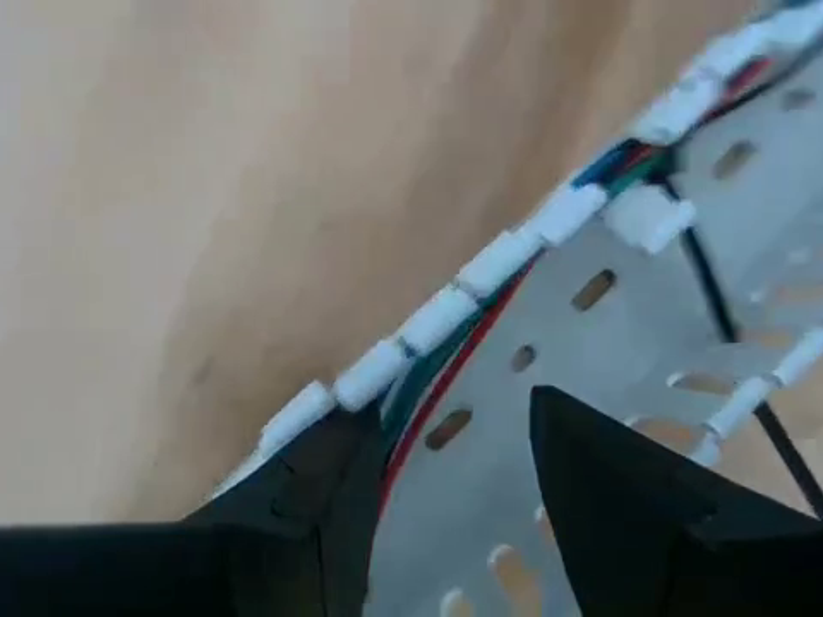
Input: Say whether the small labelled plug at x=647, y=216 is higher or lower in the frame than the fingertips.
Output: Higher.
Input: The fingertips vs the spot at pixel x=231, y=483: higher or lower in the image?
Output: Higher.
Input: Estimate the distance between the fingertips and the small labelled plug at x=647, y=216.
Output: About 54 millimeters.
